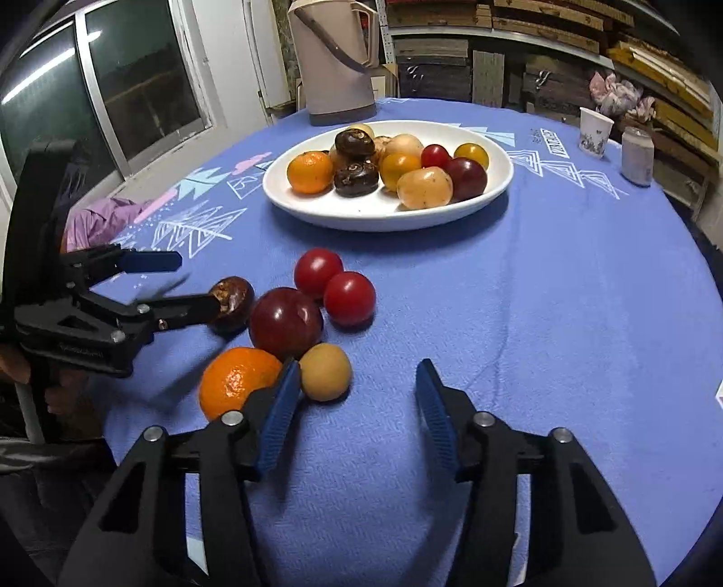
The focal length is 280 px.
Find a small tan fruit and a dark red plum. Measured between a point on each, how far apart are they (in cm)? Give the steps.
Small tan fruit: pixel (326, 371), depth ≈ 12.3 cm
Dark red plum: pixel (286, 323), depth ≈ 13.1 cm
Gap across the image ≈ 2.9 cm
Depth gap = 13.1 − 12.3 = 0.8 cm
Straight-line distance = √(gap across the image² + depth gap²) = √(2.9² + 0.8²) = 3.0 cm
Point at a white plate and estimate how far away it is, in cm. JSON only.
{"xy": [502, 183], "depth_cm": 18.8}
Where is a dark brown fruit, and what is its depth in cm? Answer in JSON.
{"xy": [233, 300], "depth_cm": 16.6}
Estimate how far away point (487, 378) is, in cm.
12.8
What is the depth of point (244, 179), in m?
0.363
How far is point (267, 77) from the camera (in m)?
1.192
